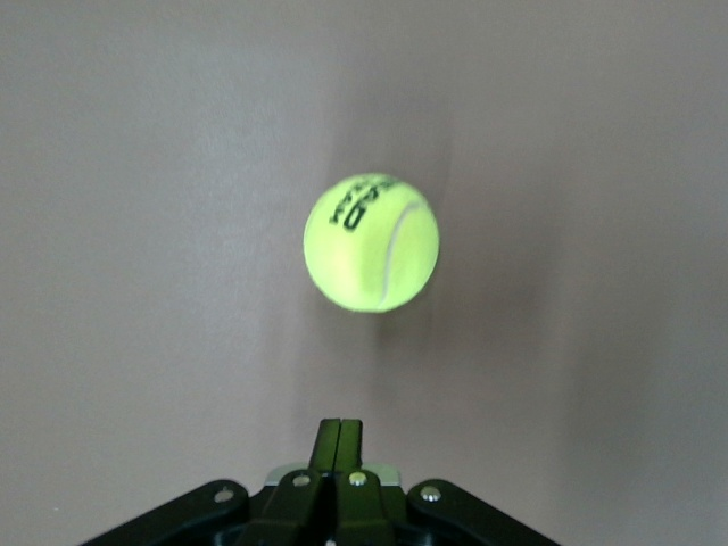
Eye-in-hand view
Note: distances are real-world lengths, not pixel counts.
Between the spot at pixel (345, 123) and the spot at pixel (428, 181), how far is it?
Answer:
About 5.4 cm
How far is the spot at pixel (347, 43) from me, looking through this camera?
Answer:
About 23.1 cm
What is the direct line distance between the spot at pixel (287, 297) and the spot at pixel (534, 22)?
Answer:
About 20.0 cm
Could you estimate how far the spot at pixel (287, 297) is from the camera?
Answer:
About 24.4 cm
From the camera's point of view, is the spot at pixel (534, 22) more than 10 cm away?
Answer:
Yes
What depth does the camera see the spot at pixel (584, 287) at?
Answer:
About 25.4 cm
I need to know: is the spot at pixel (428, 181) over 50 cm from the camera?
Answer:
No
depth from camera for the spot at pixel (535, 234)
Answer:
About 24.9 cm
